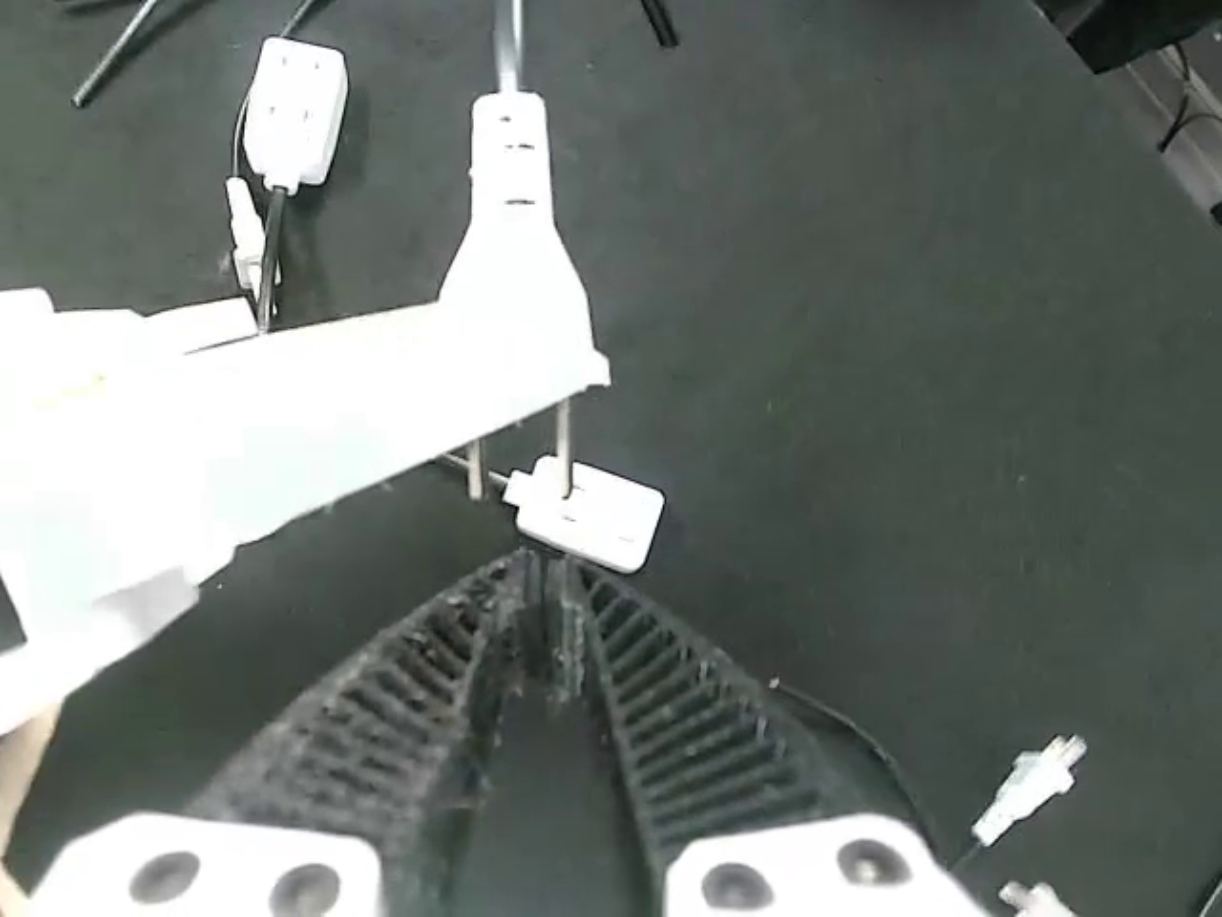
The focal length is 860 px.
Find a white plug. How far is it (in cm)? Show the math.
Pixel: (298, 90)
Edge pixels: (279, 185), (308, 45)
Span in the image = sqrt((308 - 279)**2 + (185 - 45)**2) = 143 px
Real span ~ 5.6 cm
Depth = focal length * real span / span in the image = 860 * 5.6 / 143 = 33.7 cm
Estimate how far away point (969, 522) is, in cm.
37.3
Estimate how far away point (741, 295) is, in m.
0.372
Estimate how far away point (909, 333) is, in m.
0.383
